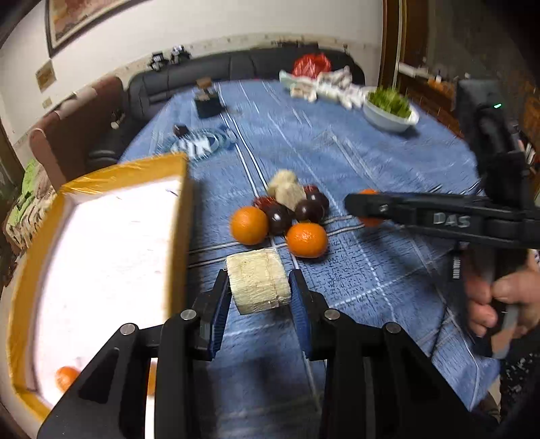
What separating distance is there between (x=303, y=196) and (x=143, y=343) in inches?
7.17

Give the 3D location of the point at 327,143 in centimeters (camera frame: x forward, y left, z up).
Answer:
(30.1, -10.8, 12.4)

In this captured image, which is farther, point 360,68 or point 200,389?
point 360,68

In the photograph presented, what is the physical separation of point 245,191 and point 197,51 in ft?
5.411

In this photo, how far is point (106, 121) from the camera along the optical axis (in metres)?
1.070

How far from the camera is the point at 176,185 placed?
0.256 meters

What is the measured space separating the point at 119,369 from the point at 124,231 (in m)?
0.206

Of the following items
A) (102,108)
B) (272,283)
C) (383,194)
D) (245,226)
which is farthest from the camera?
(102,108)

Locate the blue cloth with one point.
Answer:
(354, 152)

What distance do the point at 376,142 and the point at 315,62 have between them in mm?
924

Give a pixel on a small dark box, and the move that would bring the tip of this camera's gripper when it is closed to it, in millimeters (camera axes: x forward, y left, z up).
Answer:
[208, 105], offset (266, 112, 290)

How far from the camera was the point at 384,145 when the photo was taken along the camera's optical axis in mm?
324

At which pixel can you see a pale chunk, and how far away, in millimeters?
[258, 280], 104 millimeters

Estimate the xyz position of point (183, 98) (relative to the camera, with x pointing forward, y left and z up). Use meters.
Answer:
(0.527, 0.235, 0.378)

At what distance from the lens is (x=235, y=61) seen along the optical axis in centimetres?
112.4

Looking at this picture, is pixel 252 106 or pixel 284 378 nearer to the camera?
pixel 284 378

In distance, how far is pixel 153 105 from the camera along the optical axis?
3.930ft

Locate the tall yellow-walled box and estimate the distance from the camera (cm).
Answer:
(182,216), 18.3 cm

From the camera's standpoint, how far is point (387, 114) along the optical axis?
1.031ft

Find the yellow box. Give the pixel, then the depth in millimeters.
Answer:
(101,176), 231 millimeters

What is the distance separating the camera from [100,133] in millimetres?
1026

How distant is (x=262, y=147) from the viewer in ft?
1.047
